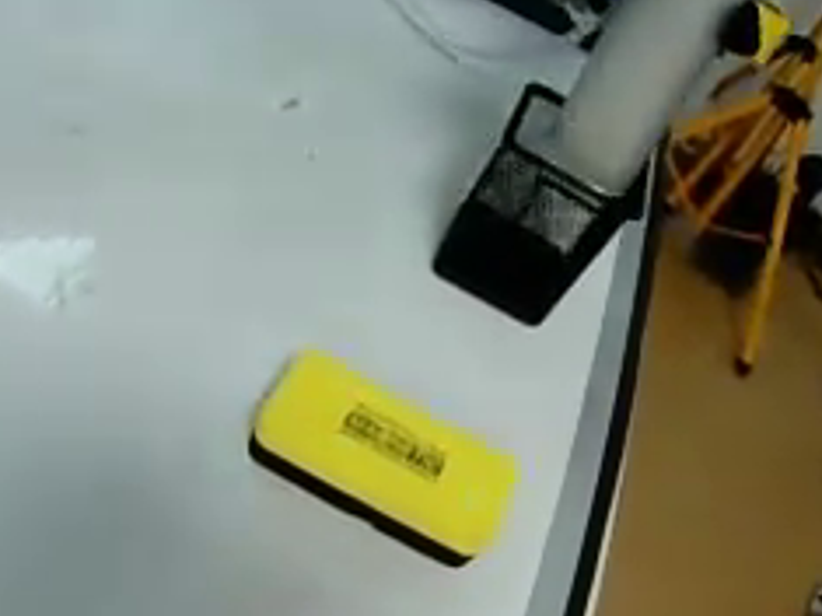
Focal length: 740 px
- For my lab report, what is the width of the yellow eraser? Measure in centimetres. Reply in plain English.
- Something like 5.4 cm.
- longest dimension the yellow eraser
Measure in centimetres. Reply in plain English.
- About 10.9 cm.
